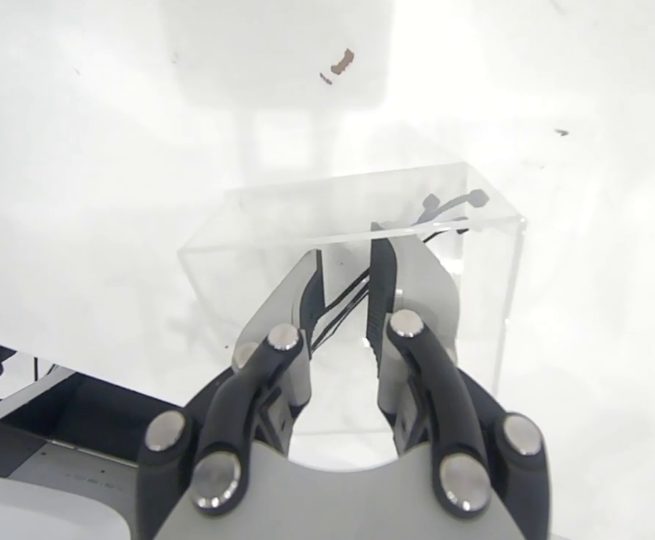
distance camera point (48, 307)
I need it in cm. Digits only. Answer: 17.0
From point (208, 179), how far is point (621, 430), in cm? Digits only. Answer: 26.3
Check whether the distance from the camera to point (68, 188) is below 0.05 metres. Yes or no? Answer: no
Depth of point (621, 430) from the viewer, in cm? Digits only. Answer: 19.2
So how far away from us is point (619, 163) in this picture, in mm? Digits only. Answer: 107
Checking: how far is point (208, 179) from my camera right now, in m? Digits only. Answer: 0.124
